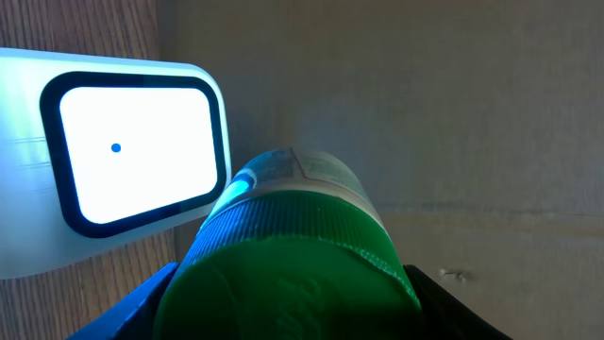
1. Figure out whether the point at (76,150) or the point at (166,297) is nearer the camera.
the point at (166,297)
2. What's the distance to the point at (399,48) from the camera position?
approximately 7.8 inches
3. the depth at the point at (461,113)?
approximately 7.3 inches
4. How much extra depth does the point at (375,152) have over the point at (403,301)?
approximately 5.5 inches
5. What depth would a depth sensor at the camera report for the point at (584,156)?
approximately 6.5 inches
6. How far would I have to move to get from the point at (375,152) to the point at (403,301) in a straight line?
approximately 5.8 inches
